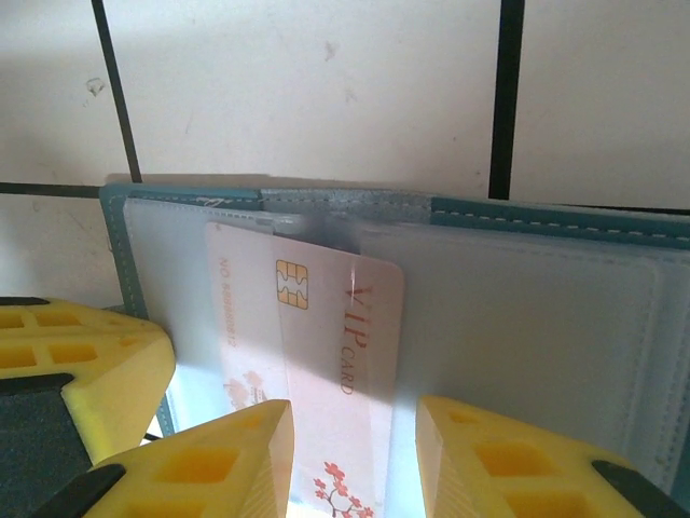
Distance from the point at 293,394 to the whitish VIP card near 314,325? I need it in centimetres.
~2.3 cm
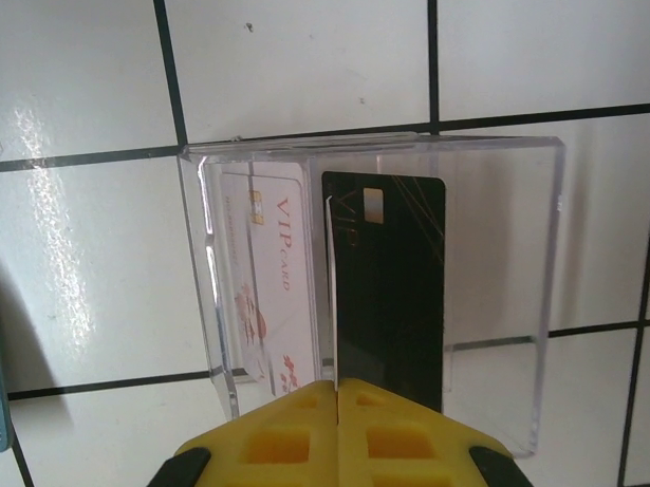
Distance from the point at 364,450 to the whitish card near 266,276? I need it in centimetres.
~8.8 cm
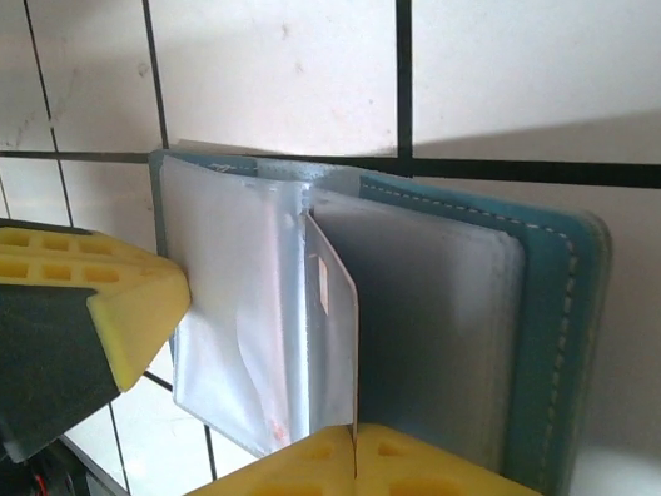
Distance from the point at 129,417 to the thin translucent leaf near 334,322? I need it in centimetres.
~19.7 cm
